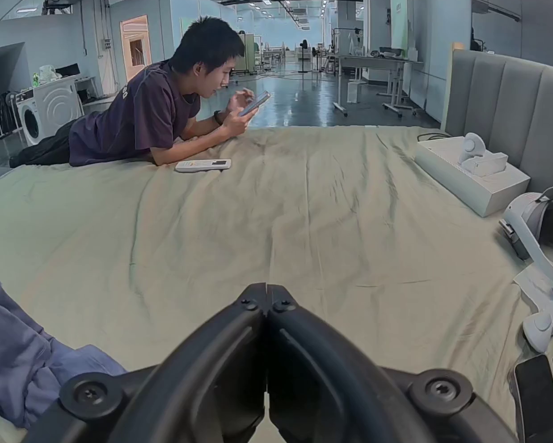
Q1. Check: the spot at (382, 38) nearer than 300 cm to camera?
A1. Nope

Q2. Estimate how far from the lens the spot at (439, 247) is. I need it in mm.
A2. 399 mm

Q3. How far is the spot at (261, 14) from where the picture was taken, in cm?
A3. 528.8 cm

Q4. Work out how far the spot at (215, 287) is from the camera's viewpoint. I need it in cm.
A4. 36.0 cm

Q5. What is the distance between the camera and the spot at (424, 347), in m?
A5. 0.266 m

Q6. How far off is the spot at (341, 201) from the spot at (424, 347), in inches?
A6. 13.4 in

